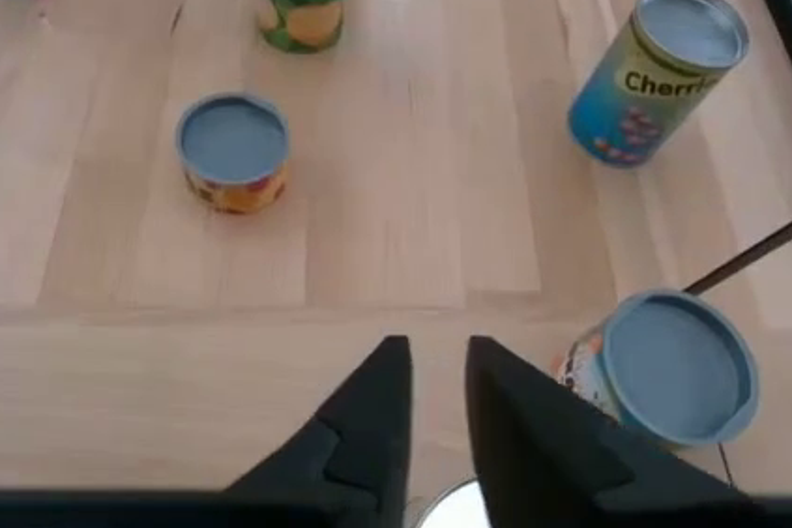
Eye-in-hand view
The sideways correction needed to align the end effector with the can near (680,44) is 157 millimetres to the right.
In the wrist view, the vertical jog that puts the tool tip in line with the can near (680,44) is 48 millimetres up.
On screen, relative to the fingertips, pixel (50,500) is lower.
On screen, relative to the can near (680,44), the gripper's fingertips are lower.
